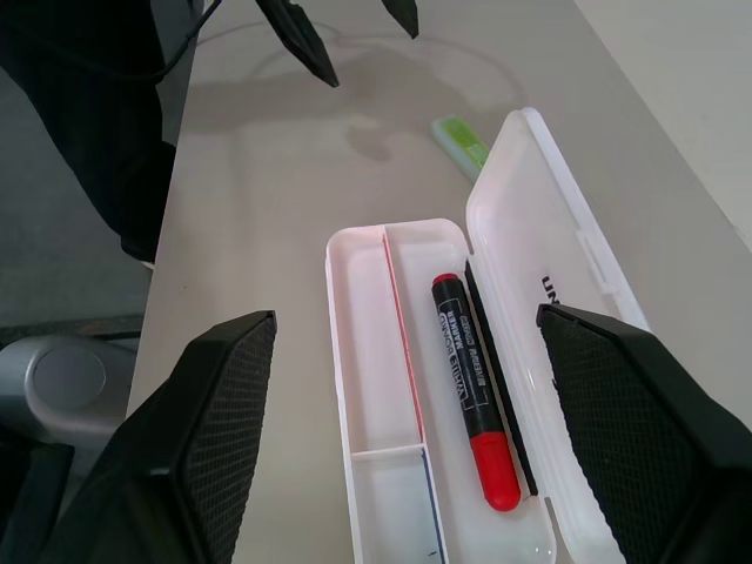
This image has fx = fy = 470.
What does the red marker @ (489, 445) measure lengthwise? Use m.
0.123 metres
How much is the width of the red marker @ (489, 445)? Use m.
0.017 metres
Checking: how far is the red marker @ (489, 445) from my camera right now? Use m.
0.218 metres
